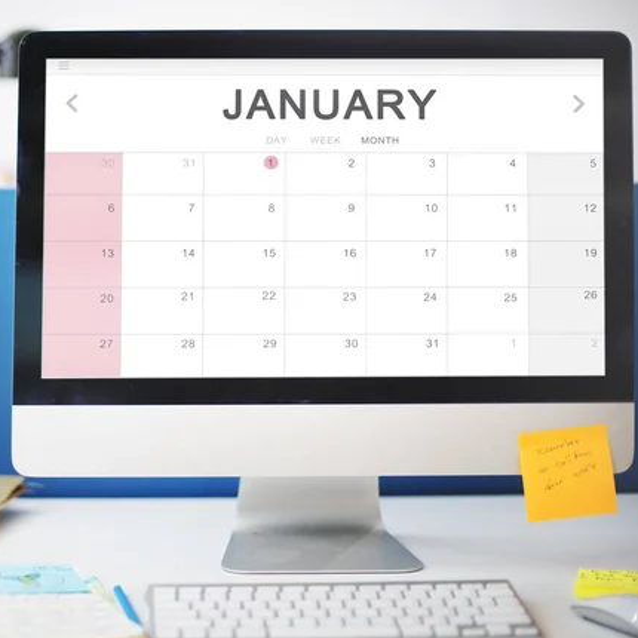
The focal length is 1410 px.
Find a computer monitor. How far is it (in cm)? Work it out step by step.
Pixel: (319, 267)
Opposite edges: (17, 294), (631, 236)
Size in the image = √((631 − 17)² + (294 − 236)²) = 617 px
Actual size ≈ 50.5 cm
Depth = focal length × actual size ÷ size in the image = 1410 × 50.5 ÷ 617 = 115.4 cm
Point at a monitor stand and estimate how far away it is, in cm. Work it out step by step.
Pixel: (312, 528)
Opposite edges: (236, 523), (420, 561)
Size in the image = √((420 − 236)² + (561 − 523)²) = 188 px
Actual size ≈ 16.1 cm
Depth = focal length × actual size ÷ size in the image = 1410 × 16.1 ÷ 188 = 120.8 cm
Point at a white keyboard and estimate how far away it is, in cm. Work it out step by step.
Pixel: (340, 613)
Opposite edges: (150, 613), (530, 616)
Size in the image = √((530 − 150)² + (616 − 613)²) = 380 px
Actual size ≈ 27.1 cm
Depth = focal length × actual size ÷ size in the image = 1410 × 27.1 ÷ 380 = 100.6 cm
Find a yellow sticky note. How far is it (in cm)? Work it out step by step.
Pixel: (567, 472)
Opposite edges: (521, 459), (615, 487)
Size in the image = √((615 − 521)² + (487 − 459)²) = 98 px
Actual size ≈ 8.0 cm
Depth = focal length × actual size ÷ size in the image = 1410 × 8.0 ÷ 98 = 115.1 cm
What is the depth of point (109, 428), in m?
1.14
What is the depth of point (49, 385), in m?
1.14
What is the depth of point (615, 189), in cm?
116.1
